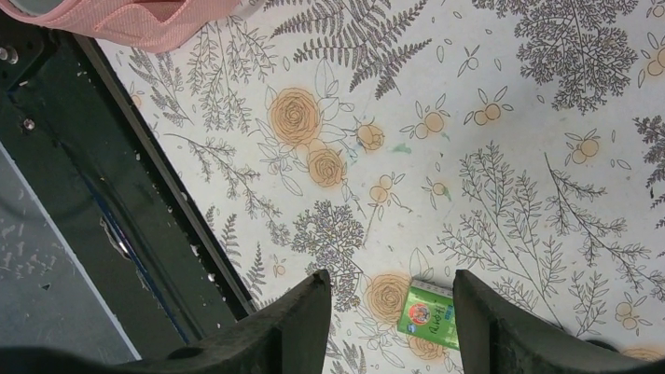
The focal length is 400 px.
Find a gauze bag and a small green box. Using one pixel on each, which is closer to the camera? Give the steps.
Gauze bag: at (149, 25), depth ≈ 24.1 cm
Small green box: at (426, 322), depth ≈ 27.3 cm
Depths: 24.1 < 27.3
Closer to the camera: gauze bag
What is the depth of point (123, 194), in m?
0.34
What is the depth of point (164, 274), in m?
0.35
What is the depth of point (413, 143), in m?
0.27
